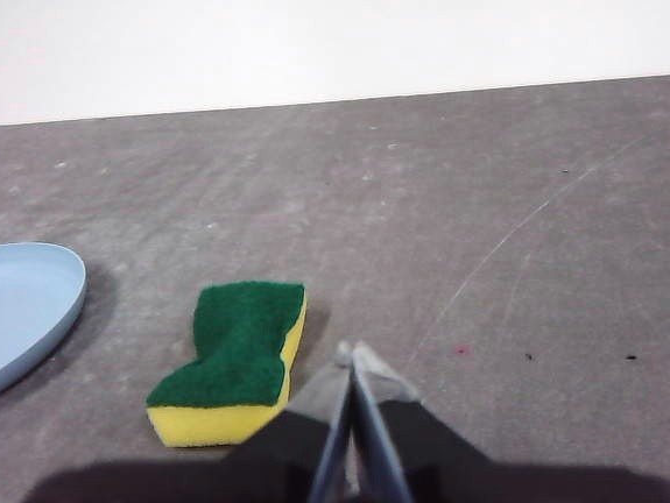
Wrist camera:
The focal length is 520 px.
As seen in the photo, which lies farther from the camera: the surface at (623, 328) or the surface at (634, 214)? Use a full sentence.
Answer:
For the surface at (623, 328) versus the surface at (634, 214), the deeper object is the surface at (634, 214).
The surface at (530, 396) or the surface at (404, 250), which one's closer? Use a full sentence.
Answer:
In the comparison between the surface at (404, 250) and the surface at (530, 396), the closer to the camera is the surface at (530, 396).
what's the real distance the surface at (180, 363) to the surface at (523, 182)
Use a full sentence.
Answer:
Taking depth into account, the surface at (180, 363) and the surface at (523, 182) are 32.7 cm apart.
Depth ordering question: the surface at (523, 182) in front of the surface at (180, 363) relative to the camera?
Answer:
no
How far is the surface at (649, 215) from me, looking through this camera? Use a full sentence.
Answer:
In this image, the depth of the surface at (649, 215) is roughly 39.2 cm.
